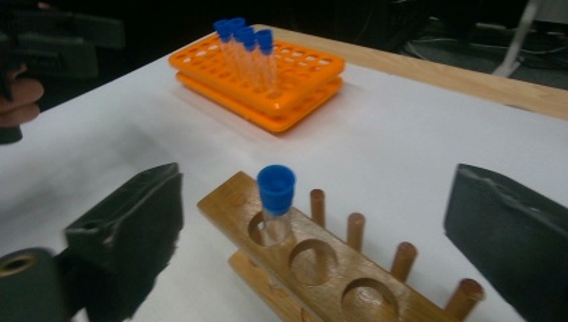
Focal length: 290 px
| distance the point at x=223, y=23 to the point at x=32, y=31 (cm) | 16.1 |
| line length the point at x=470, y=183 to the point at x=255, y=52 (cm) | 25.7 |
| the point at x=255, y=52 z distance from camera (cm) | 29.4 |
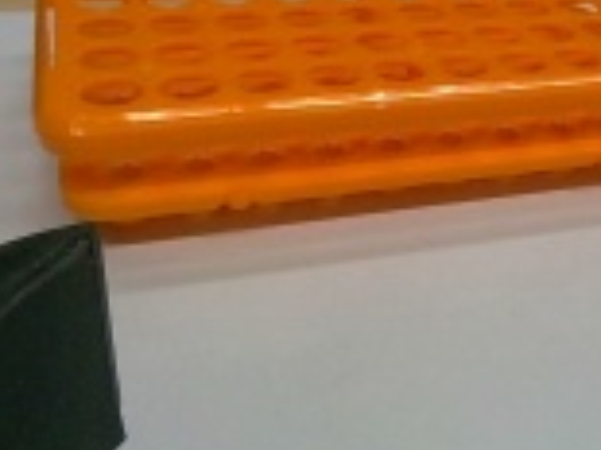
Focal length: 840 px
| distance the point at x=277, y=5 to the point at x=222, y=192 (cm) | 8.6 |
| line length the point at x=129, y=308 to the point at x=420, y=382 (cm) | 8.9 |
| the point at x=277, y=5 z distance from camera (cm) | 32.0 |
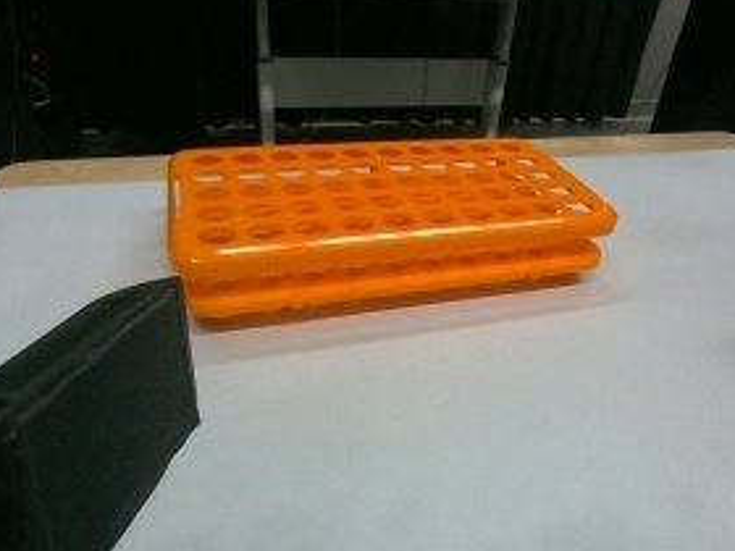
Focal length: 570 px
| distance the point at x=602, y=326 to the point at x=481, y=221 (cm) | 9.1 |
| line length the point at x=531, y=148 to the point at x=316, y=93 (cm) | 149.5 |
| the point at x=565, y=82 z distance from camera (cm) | 245.9 |
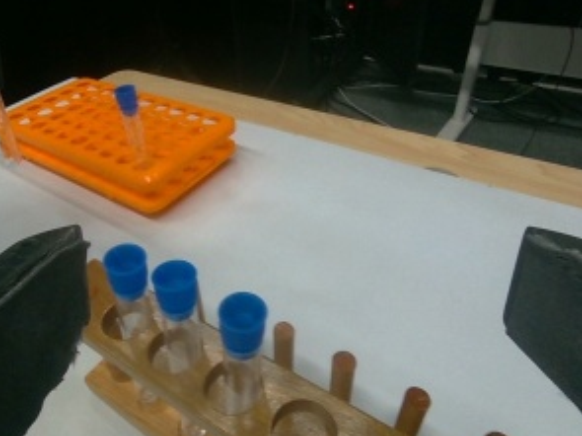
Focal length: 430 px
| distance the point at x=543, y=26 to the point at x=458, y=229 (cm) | 143.6 |
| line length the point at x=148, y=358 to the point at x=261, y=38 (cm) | 158.7 |
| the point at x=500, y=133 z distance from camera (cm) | 171.0 |
